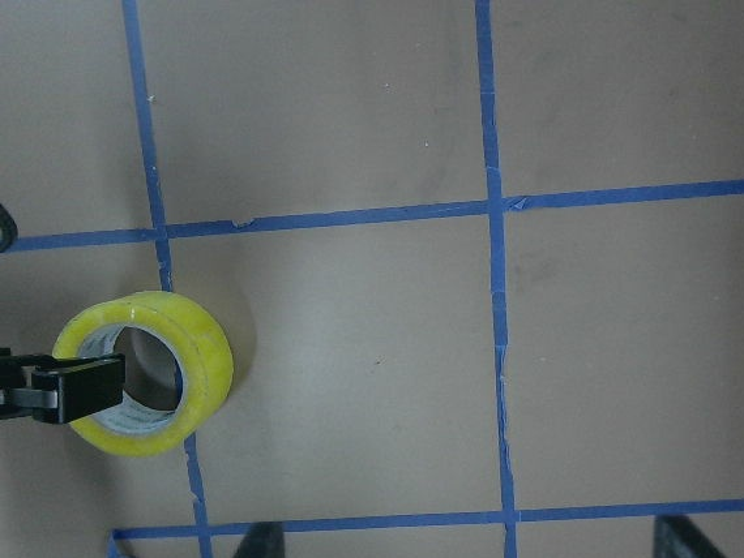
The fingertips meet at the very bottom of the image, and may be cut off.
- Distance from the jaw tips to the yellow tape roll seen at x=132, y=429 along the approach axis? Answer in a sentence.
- Along the tool axis, the yellow tape roll seen at x=132, y=429 sits beyond the tool tip by 0.269m.
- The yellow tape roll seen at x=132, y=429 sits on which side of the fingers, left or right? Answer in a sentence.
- Horizontally, the yellow tape roll seen at x=132, y=429 is offset from the gripper to the left.
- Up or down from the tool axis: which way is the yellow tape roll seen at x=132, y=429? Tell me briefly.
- The gripper should go down.
